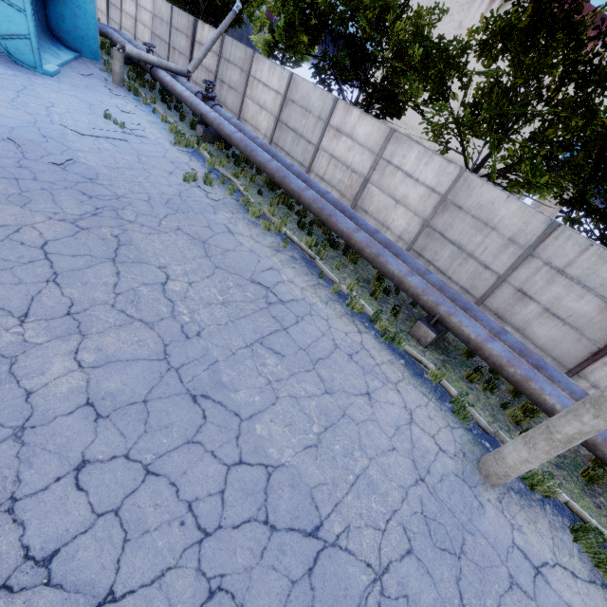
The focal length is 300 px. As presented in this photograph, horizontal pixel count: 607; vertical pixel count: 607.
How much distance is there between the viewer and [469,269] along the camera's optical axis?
9.52m

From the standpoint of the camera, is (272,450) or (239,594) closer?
(239,594)

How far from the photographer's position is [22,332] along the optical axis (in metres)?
4.16

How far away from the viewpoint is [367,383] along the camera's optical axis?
608 centimetres

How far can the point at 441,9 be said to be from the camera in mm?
14859

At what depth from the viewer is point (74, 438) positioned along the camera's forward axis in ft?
11.5

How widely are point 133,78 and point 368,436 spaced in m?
20.5

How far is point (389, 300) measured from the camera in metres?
9.12

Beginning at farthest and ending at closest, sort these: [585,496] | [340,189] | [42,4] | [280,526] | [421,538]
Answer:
[42,4] → [340,189] → [585,496] → [421,538] → [280,526]

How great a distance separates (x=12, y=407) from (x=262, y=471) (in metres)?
3.04

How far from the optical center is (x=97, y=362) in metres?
4.26

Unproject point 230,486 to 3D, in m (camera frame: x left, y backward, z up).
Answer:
(0.90, -3.77, -2.27)

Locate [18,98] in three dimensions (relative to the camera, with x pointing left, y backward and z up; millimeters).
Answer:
(8840, -9414, 6369)

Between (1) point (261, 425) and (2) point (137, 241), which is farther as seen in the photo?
(2) point (137, 241)

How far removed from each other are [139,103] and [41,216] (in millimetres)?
11004

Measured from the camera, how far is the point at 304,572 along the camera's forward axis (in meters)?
3.42

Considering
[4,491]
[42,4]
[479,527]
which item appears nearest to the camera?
[4,491]

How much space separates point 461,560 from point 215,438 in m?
3.80

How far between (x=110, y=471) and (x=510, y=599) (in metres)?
5.41

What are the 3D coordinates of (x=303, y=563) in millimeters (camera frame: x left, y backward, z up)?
(5, -3471, -2977)

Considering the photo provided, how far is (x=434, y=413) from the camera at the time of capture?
6195 millimetres

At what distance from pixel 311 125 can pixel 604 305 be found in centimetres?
1158

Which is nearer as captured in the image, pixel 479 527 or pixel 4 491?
pixel 4 491
